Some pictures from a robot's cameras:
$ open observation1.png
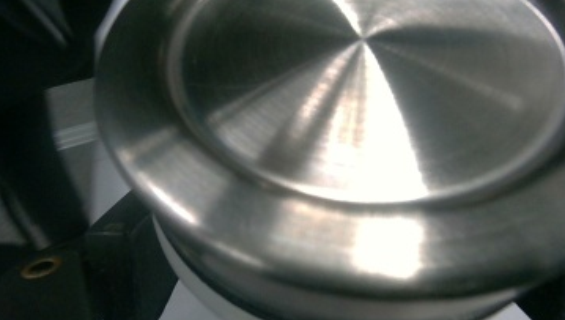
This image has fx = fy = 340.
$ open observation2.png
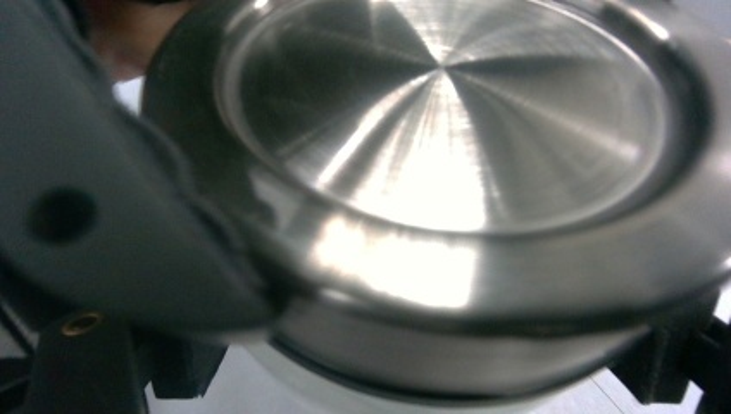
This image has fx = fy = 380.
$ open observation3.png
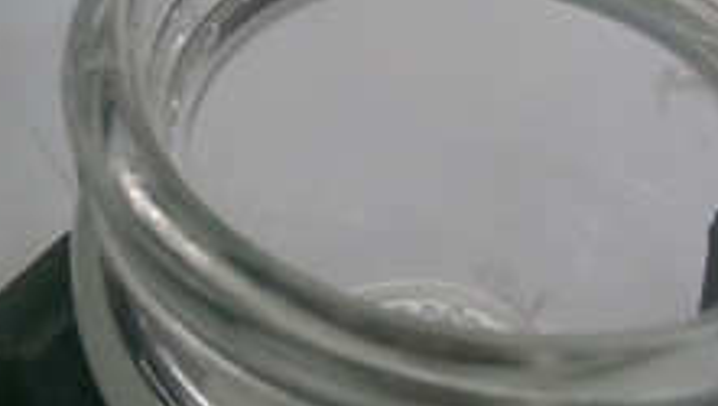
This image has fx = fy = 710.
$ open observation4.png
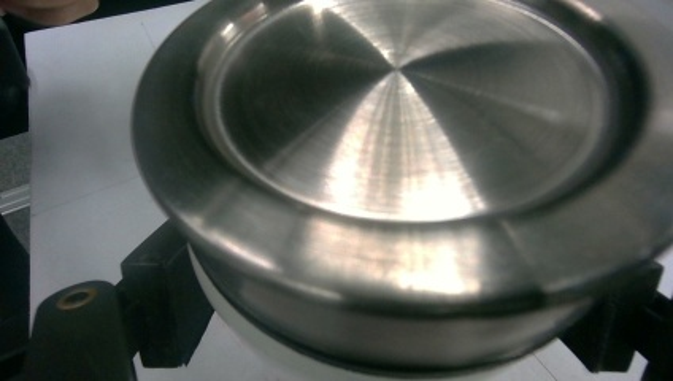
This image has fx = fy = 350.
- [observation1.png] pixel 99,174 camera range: 0.233 meters
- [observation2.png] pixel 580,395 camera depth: 0.163 meters
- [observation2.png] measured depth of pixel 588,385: 0.166 meters
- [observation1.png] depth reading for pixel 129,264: 0.073 meters
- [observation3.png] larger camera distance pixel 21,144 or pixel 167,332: pixel 21,144
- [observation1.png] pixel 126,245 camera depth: 0.072 meters
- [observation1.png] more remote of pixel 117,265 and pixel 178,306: pixel 178,306
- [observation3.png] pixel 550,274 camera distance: 0.209 meters
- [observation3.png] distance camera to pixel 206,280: 0.074 meters
